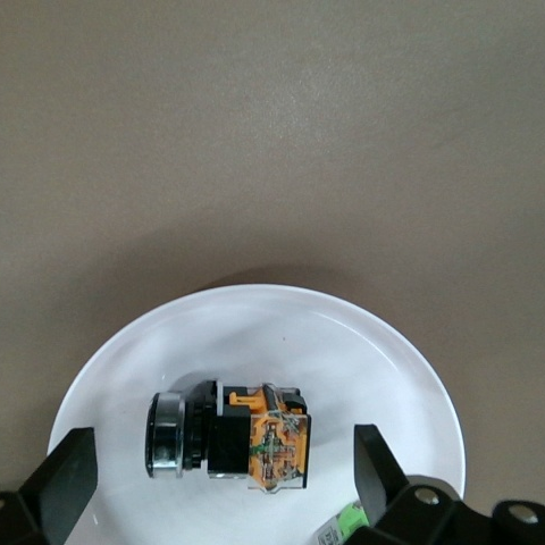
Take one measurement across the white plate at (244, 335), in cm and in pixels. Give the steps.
Actual span ≈ 17.1 cm
Edge pixels: (58, 414), (455, 414)
Span in pixels = 455 - 58 = 397 px
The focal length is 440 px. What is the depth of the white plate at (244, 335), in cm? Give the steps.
Depth = focal length * actual span / span in pixels = 440 * 17.1 / 397 = 19.0 cm
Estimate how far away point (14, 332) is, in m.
0.198
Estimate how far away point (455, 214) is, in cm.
19.4
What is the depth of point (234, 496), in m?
0.212
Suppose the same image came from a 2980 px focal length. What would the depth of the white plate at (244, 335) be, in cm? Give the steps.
Depth = focal length * actual span / span in pixels = 2980 * 17.1 / 397 = 128.4 cm
